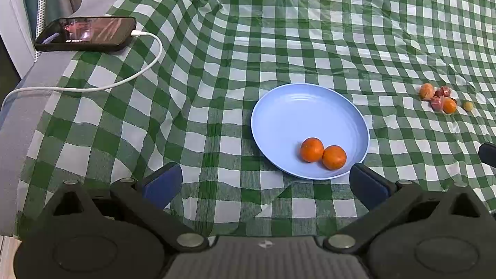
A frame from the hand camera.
If this photo were rotated 180 degrees, would the orange fruit @ (x=333, y=159) end up to the right or left of the phone?

left

Could a hand that only just wraps around the orange fruit @ (x=333, y=159) manage to wrap around the light blue plate @ (x=293, y=113)?

no

Which one would leave more free room on a small plate if set down on it, the light blue plate @ (x=293, y=113) or the orange fruit @ (x=333, y=159)?

the orange fruit

To touch the phone and then the orange fruit @ (x=333, y=159), should the gripper travel to the right or left?

right

If paint floods the photo upward from the bottom, does the orange fruit @ (x=333, y=159) stay clear of it longer than the phone?

no

